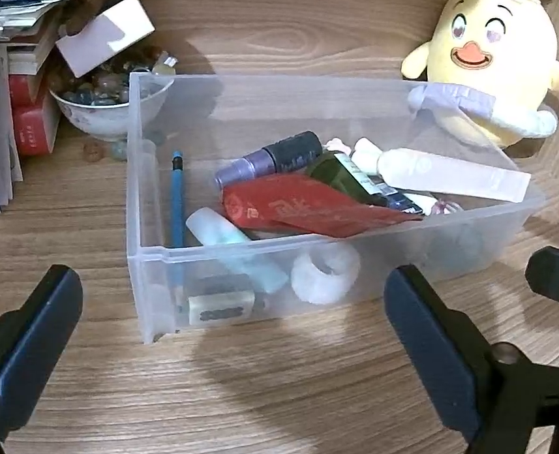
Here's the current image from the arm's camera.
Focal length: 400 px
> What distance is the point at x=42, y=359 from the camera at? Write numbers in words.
eight centimetres
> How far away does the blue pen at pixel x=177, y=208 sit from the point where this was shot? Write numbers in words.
twenty-six centimetres
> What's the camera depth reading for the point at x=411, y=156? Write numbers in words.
twenty-nine centimetres
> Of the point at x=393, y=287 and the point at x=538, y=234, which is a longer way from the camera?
the point at x=538, y=234
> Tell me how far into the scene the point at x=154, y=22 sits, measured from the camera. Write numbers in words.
thirty-two centimetres
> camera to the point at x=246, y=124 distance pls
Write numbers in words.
thirty centimetres
